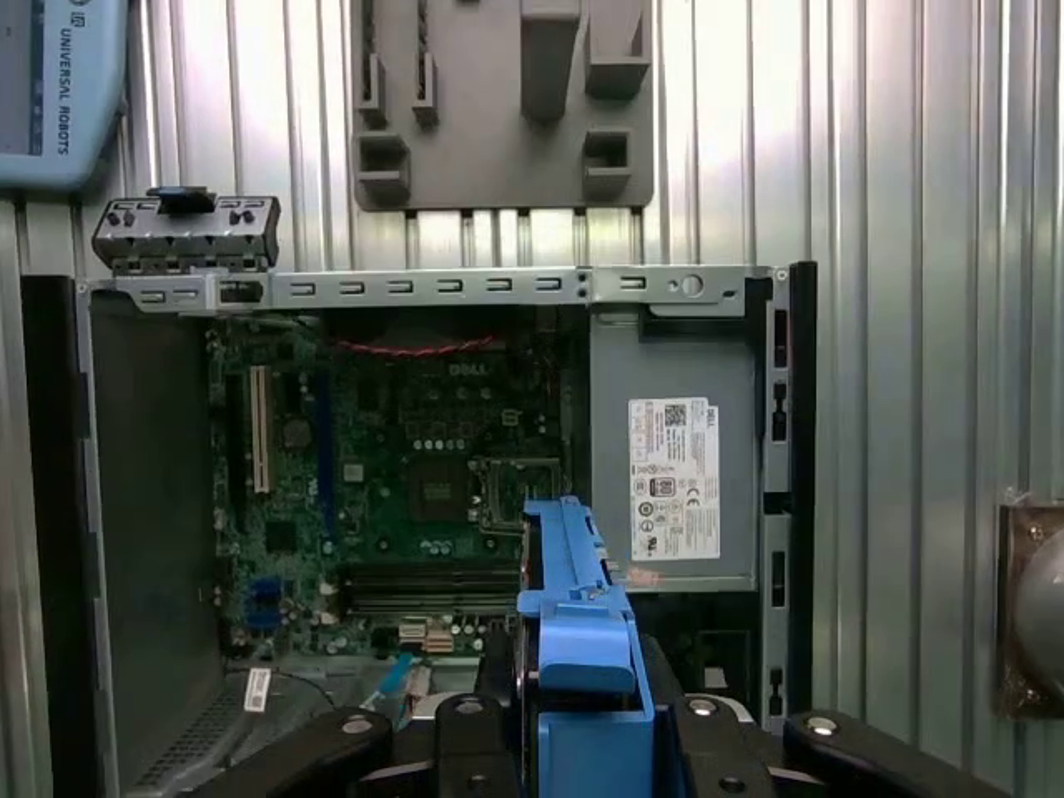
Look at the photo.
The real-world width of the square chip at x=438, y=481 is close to 40 millimetres.
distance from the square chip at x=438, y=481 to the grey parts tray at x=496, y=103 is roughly 264 millimetres
